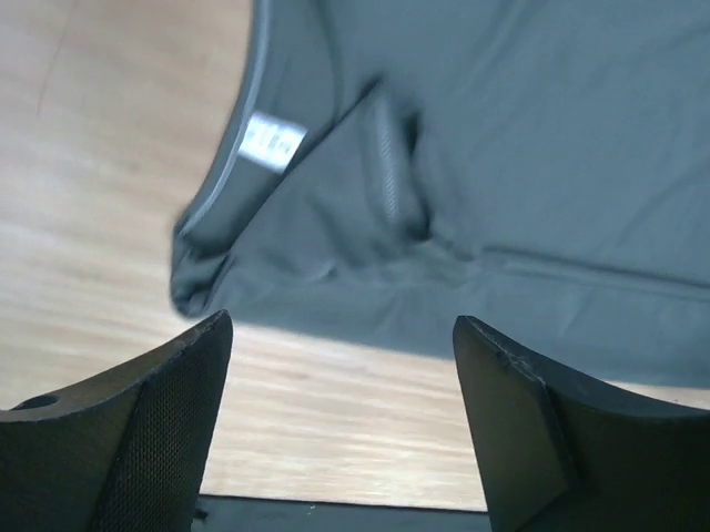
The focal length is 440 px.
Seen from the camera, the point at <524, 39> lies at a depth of 28 centimetres.
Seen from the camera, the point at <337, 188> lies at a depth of 27 centimetres.
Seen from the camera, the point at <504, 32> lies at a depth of 27 centimetres.
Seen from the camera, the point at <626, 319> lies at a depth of 40 centimetres.
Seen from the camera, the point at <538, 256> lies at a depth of 34 centimetres.
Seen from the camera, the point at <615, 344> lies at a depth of 40 centimetres.
